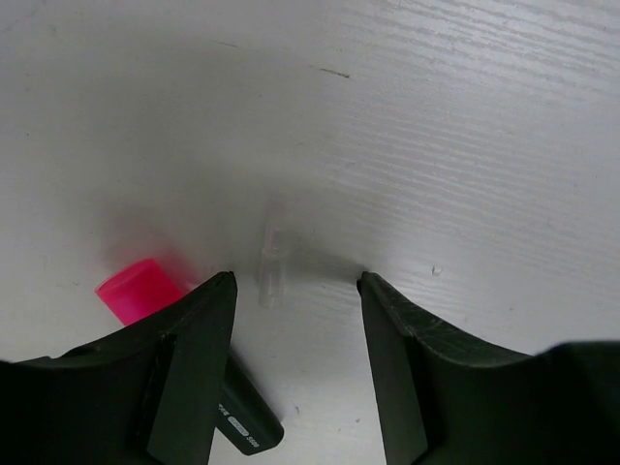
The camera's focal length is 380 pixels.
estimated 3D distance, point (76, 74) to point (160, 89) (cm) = 2.7
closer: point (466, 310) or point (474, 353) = point (474, 353)
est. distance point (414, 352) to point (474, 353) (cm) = 1.1
